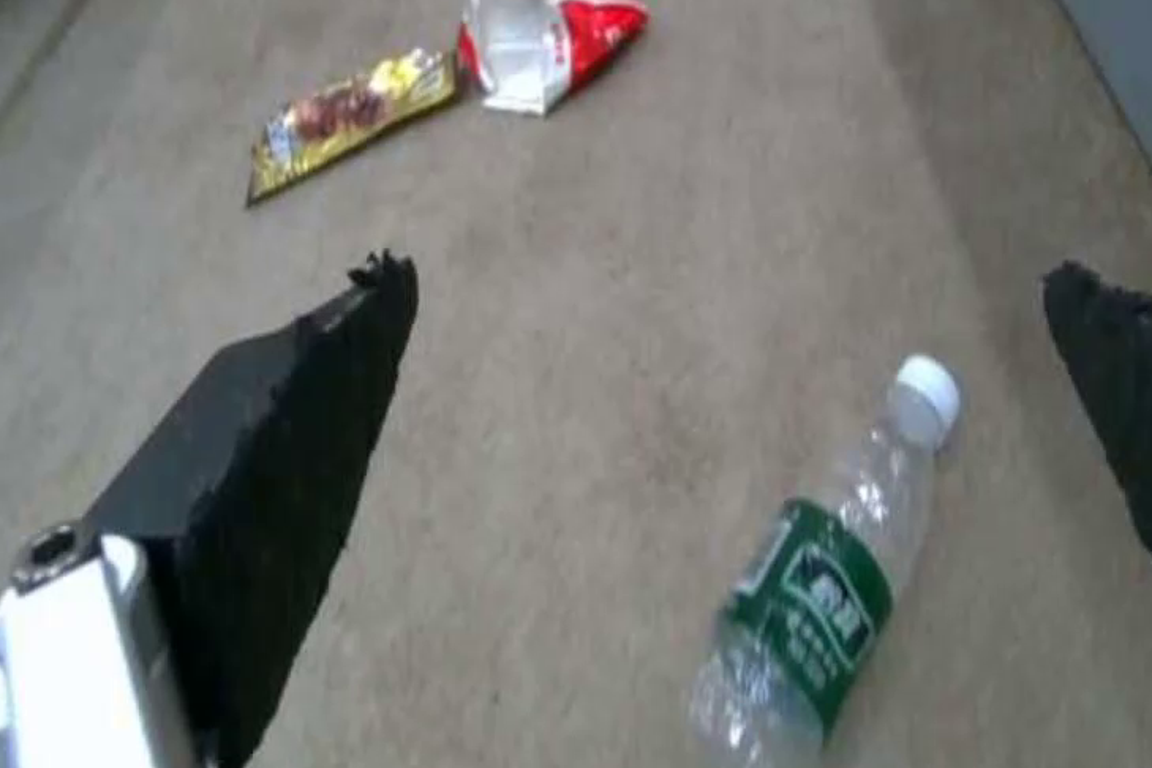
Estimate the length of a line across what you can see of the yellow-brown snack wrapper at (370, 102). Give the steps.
True size ~ 19.4 cm
Opposite edges: (251, 164), (452, 61)
Size in the image = sqrt((452 - 251)**2 + (164 - 61)**2) = 226 px
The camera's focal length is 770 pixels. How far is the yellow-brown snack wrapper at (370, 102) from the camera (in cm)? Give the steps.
Depth = focal length * true size / size in the image = 770 * 19.4 / 226 = 66.1 cm
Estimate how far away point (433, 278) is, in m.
0.56
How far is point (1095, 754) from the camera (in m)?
0.31
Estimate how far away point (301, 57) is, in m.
0.79
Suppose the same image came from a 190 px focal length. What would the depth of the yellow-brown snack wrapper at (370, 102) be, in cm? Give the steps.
Depth = focal length * true size / size in the image = 190 * 19.4 / 226 = 16.3 cm
